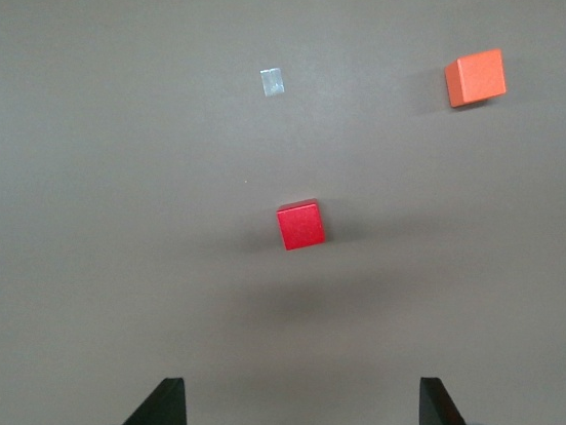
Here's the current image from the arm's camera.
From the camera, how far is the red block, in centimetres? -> 47.7 centimeters.
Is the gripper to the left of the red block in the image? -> No.
